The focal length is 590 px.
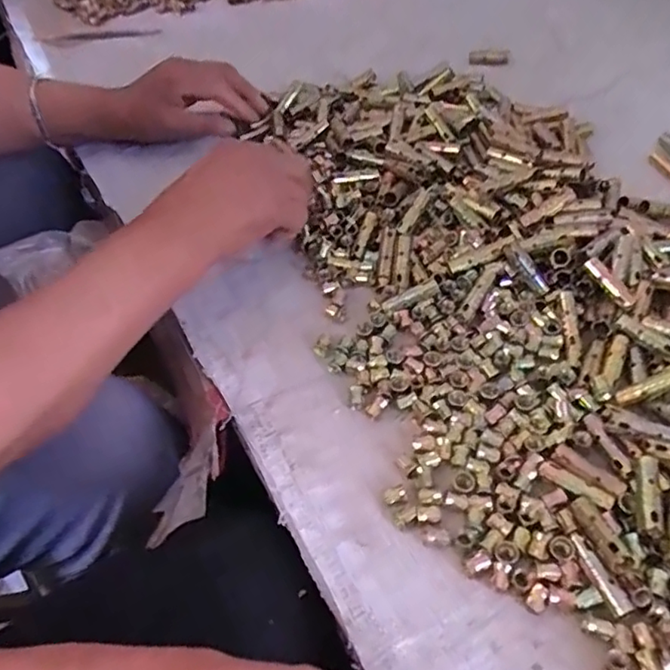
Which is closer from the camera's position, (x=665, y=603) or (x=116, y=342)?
(x=665, y=603)

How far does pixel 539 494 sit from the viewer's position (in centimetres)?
32.4

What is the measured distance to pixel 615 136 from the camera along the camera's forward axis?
0.533 metres

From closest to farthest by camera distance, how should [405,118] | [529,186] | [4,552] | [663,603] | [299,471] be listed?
[663,603], [299,471], [4,552], [529,186], [405,118]

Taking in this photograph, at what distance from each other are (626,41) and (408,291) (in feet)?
1.533

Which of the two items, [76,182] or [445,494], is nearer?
[445,494]

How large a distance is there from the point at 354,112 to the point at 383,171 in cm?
11.7

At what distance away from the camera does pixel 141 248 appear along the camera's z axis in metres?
0.383

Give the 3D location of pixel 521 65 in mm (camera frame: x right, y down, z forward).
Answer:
(205, -296, 652)

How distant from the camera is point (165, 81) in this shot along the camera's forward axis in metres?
0.554

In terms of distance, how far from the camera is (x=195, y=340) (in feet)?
1.345

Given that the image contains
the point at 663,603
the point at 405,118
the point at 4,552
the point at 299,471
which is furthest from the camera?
the point at 405,118

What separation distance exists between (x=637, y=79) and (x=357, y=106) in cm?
28.4

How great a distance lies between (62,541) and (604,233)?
429 mm

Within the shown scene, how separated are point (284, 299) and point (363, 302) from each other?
59 millimetres

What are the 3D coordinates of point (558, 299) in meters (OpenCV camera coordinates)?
(0.153, -0.024, 0.407)

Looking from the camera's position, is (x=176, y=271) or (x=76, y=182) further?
(x=76, y=182)

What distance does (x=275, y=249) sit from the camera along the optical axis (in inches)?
18.54

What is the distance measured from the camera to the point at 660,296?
406mm

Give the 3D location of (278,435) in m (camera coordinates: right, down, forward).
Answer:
(-0.034, 0.061, 0.360)

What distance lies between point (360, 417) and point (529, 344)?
12.5 centimetres

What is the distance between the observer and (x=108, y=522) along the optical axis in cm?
40.1

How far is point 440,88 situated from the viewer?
59.5 centimetres
